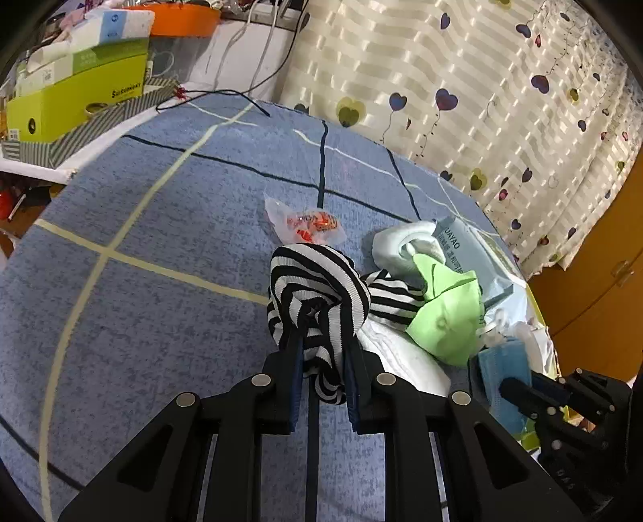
distance from camera to the surface at [529, 281] (m) ... 0.858
distance camera to the surface at [176, 415] (m) ... 0.055
the surface at [433, 255] to the surface at [241, 86] dist (m) ... 0.625
the surface at [207, 316] depth (m) ... 0.142
distance from the surface at [207, 316] to the surface at [529, 281] (m) ... 1.280
the surface at [433, 255] depth from viewpoint (m) ... 0.205
the surface at [241, 86] depth from viewpoint (m) ... 0.491
